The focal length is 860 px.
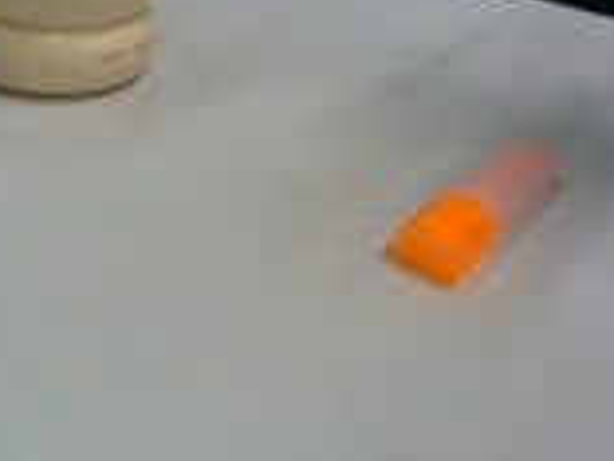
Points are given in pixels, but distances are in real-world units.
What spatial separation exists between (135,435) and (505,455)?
0.326ft

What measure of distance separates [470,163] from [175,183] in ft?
0.448

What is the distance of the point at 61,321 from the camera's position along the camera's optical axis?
0.250 metres

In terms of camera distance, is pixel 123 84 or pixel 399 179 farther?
pixel 123 84

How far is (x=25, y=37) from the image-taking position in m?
0.353

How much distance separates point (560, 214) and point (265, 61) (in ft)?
0.577

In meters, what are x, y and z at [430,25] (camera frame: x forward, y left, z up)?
(0.556, -0.076, 0.130)

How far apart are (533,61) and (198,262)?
31.2 centimetres

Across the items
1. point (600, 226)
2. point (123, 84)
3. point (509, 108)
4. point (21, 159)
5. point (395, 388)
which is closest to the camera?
point (395, 388)

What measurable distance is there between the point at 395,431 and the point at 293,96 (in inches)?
8.68

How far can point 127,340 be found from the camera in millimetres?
248

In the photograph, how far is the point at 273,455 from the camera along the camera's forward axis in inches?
8.78

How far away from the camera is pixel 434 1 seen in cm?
59.7

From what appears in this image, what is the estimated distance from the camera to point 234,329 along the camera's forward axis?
0.861 feet

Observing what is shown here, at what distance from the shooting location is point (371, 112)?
423 millimetres

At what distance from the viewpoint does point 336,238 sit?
31.9 centimetres

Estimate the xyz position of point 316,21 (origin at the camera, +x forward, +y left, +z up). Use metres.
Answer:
(0.525, -0.004, 0.128)

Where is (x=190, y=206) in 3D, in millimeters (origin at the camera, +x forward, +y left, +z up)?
(318, 44, 9)

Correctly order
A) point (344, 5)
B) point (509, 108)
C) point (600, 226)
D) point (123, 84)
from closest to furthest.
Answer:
point (600, 226)
point (123, 84)
point (509, 108)
point (344, 5)

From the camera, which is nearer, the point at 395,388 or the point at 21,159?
the point at 395,388

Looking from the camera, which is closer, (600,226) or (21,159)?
(21,159)

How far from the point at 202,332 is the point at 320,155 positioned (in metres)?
0.135

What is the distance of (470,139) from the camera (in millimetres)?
412
